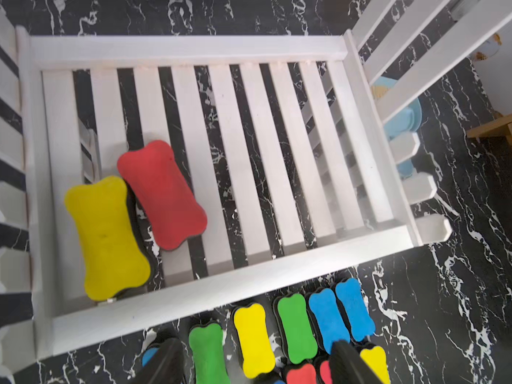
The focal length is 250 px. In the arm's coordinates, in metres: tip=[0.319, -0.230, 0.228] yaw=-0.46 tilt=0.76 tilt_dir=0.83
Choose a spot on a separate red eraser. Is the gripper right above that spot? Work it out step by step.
Separate red eraser: pixel (147, 168)
Where the gripper would land: (213, 305)
Error right in the picture ≈ -0.060 m
Error up in the picture ≈ 0.094 m
Picture right, in the arm's axes = (cos(yaw), sin(yaw)) = (cos(-0.46), sin(-0.46)) = (0.896, -0.444)
Picture up, in the arm's axes = (-sin(yaw), cos(yaw)) = (0.444, 0.896)
Move = error right × picture right + error up × picture up = -0.060 × (0.896, -0.444) + 0.094 × (0.444, 0.896) = (-0.012, 0.111) m
New position = tip + move = (0.319, -0.230) + (-0.012, 0.111) = (0.307, -0.119) m
Length of the move = √((-0.012)² + 0.111²) = 0.112 m
Lined up (within 0.02 m)? 0.112 ≥ 0.02, so no
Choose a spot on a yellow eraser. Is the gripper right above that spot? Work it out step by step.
Yellow eraser: pixel (118, 268)
Where the gripper would land: (213, 305)
Error right in the picture ≈ -0.071 m
Error up in the picture ≈ 0.033 m
Picture right, in the arm's axes = (cos(yaw), sin(yaw)) = (cos(-0.46), sin(-0.46)) = (0.896, -0.444)
Picture up, in the arm's axes = (-sin(yaw), cos(yaw)) = (0.444, 0.896)
Move = error right × picture right + error up × picture up = -0.071 × (0.896, -0.444) + 0.033 × (0.444, 0.896) = (-0.049, 0.061) m
New position = tip + move = (0.319, -0.230) + (-0.049, 0.061) = (0.270, -0.169) m
Length of the move = √((-0.049)² + 0.061²) = 0.078 m
Lined up (within 0.02 m)? 0.078 ≥ 0.02, so no
